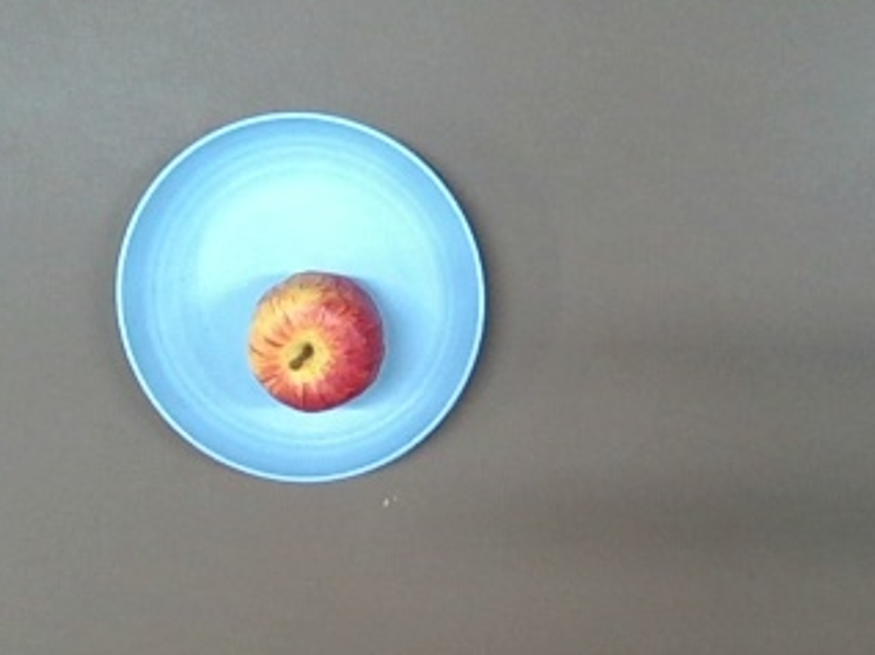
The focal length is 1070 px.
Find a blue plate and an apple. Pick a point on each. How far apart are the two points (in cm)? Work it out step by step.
Blue plate: pixel (271, 196), depth ≈ 58.1 cm
Apple: pixel (315, 326), depth ≈ 54.0 cm
Difference in the image plane ≈ 8.1 cm
Depth difference = 58.1 - 54.0 = 4.1 cm
Straight-line distance = √(difference in the image plane² + depth difference²) = √(8.1² + 4.1²) = 9.1 cm
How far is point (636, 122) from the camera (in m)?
0.580
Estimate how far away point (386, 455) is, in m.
0.595
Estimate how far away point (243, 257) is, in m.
0.591
